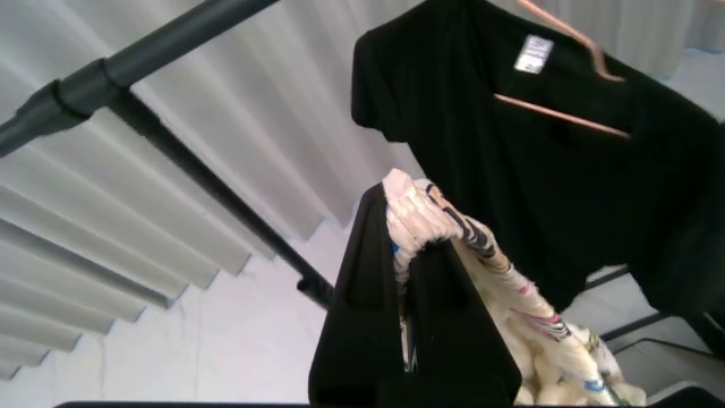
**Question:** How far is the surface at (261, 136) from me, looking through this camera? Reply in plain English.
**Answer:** Along the camera's viewing axis, the surface at (261, 136) is 113.5 centimetres out.

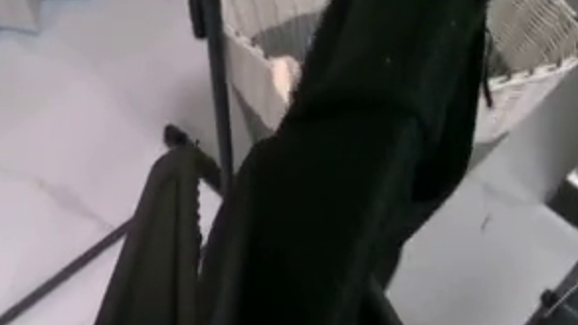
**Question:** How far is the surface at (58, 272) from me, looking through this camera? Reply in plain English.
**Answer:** Along the camera's viewing axis, the surface at (58, 272) is 114.1 centimetres out.

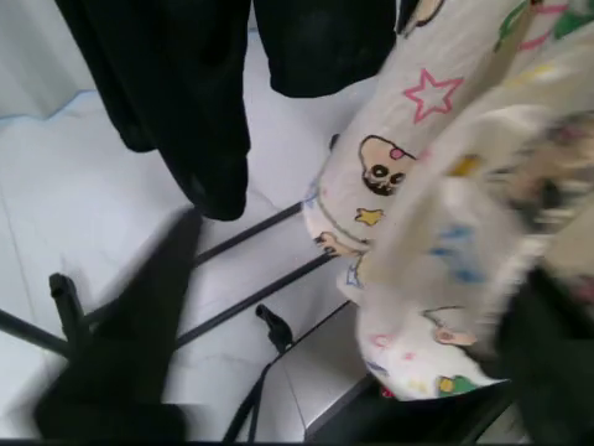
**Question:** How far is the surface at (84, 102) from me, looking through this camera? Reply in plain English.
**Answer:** Along the camera's viewing axis, the surface at (84, 102) is 112.8 centimetres out.

